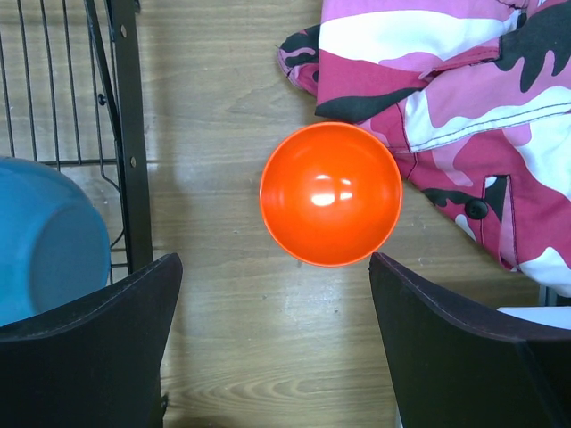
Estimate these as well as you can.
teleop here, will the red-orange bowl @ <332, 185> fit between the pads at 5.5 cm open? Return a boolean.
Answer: false
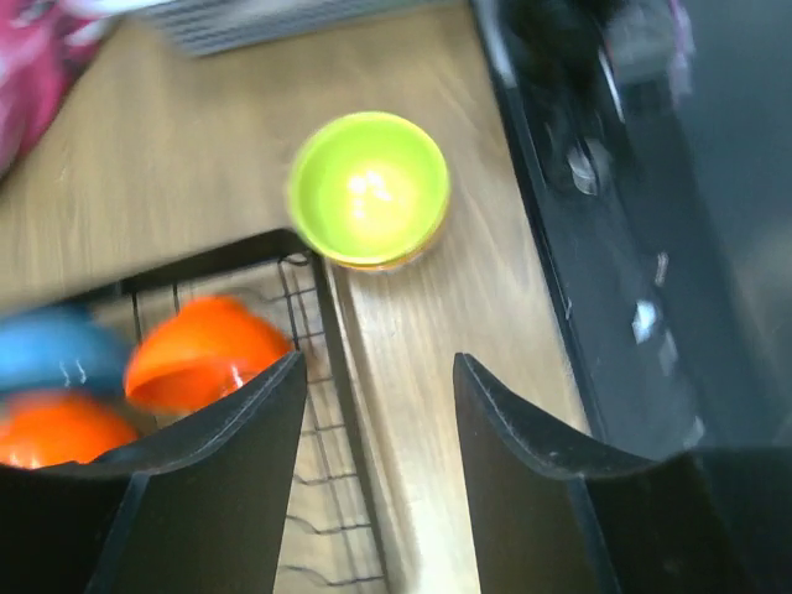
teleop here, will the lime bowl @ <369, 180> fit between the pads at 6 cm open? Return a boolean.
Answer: false
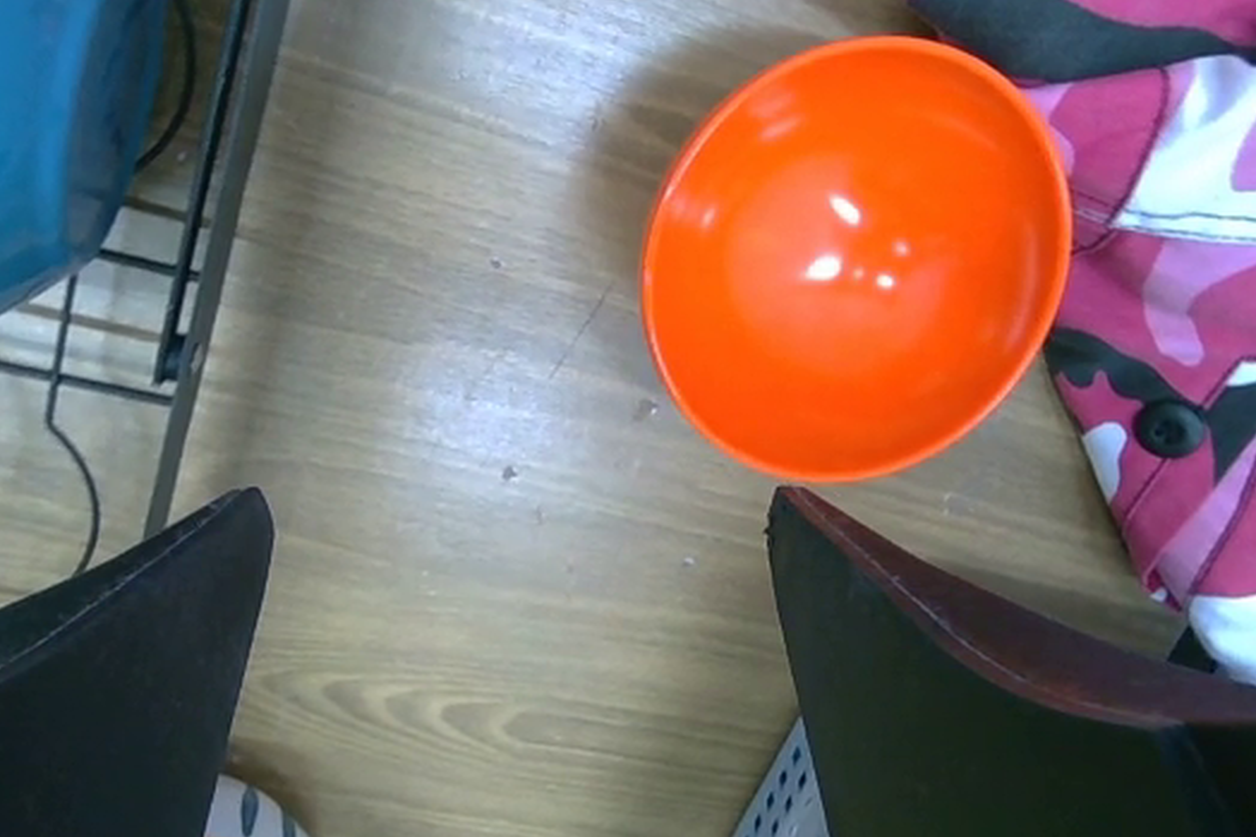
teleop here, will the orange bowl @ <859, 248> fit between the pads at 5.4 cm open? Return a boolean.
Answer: false
